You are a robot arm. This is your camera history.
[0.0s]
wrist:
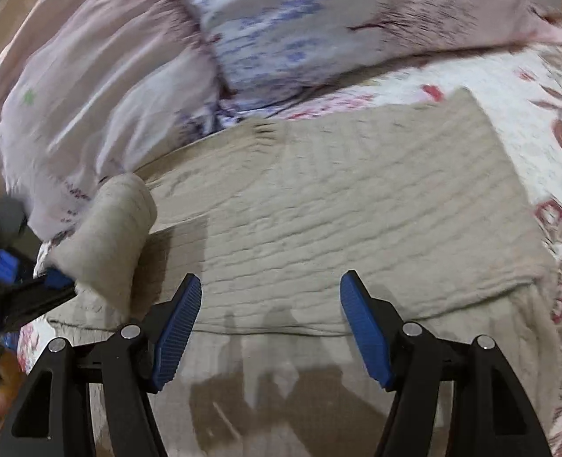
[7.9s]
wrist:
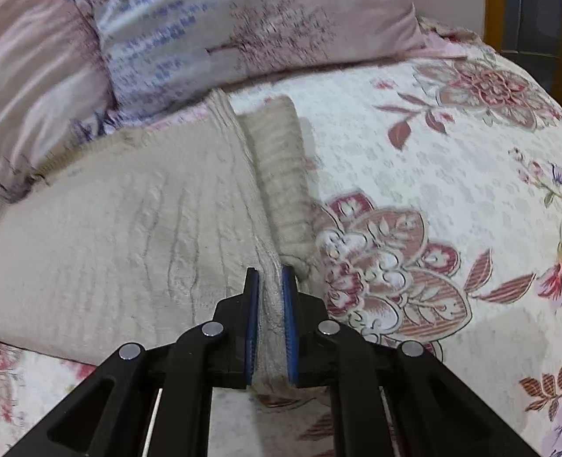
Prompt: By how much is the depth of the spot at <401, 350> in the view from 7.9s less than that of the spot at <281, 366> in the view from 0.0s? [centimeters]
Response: 7.7 cm

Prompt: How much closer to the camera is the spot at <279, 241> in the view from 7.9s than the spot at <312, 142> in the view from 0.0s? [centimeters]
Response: 8.4 cm

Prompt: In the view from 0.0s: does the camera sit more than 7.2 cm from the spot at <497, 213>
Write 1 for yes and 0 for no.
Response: 1

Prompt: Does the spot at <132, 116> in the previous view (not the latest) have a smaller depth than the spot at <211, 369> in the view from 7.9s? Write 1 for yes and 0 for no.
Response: 0

